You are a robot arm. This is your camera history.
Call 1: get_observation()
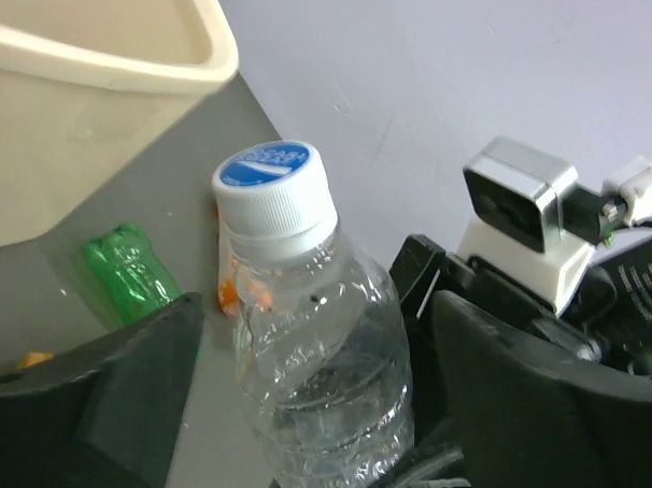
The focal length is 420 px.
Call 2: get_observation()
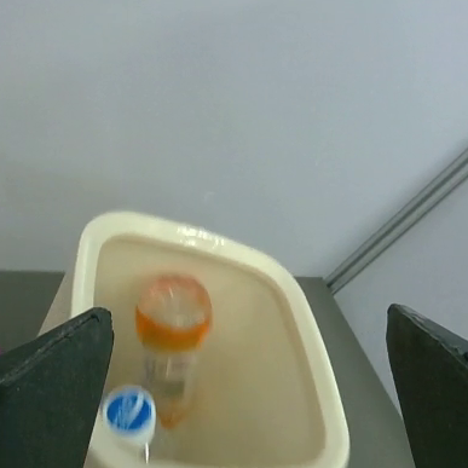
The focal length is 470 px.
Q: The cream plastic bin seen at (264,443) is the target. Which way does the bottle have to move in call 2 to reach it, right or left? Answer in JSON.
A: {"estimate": "right"}
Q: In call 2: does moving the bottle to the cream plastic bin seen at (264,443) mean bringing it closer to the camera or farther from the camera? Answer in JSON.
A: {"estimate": "farther"}
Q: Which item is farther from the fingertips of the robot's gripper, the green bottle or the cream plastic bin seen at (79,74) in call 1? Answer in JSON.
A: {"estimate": "green bottle"}
